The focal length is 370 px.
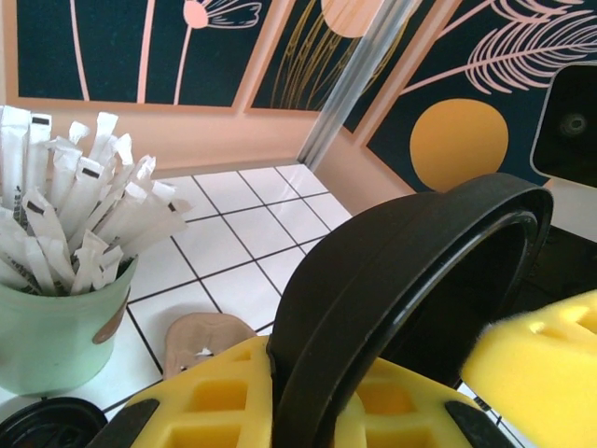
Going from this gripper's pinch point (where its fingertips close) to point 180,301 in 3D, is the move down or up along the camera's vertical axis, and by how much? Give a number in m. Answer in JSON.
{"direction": "down", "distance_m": 0.061}

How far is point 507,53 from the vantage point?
0.602 meters

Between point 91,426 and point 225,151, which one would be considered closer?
point 91,426

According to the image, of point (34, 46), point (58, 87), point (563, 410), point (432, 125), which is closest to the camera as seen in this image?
point (563, 410)

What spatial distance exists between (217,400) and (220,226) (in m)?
0.525

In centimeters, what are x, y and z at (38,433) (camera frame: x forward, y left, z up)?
(29.4, 20.8, -16.7)

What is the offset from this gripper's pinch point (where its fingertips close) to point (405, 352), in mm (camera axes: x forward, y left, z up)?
(57, -43, -17)

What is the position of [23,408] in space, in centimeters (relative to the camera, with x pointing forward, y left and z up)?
(32.0, 23.9, -15.9)

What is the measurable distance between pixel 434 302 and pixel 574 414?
2.85 inches

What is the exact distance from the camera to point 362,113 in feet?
2.623

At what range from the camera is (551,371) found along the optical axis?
3.01 inches

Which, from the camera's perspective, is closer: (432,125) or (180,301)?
(180,301)

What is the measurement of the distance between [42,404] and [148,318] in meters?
0.137

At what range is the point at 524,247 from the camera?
0.362 ft

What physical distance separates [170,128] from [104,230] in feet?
1.175

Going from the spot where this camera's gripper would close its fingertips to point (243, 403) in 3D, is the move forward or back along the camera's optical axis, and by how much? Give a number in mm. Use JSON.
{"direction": "back", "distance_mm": 26}

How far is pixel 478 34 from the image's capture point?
2.050ft

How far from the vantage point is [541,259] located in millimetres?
145

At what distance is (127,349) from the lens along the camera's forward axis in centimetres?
39.2

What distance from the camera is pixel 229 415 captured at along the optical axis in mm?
60

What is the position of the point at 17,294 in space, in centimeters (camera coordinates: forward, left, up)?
(23.7, 18.1, -4.4)

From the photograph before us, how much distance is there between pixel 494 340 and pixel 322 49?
0.692 meters

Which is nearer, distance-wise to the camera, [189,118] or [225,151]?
[189,118]

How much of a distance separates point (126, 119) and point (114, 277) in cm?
34.7

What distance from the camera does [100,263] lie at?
0.703ft

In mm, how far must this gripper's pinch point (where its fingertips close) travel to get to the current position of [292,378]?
33

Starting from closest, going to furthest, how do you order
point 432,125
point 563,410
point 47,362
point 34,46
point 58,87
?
1. point 563,410
2. point 47,362
3. point 34,46
4. point 58,87
5. point 432,125
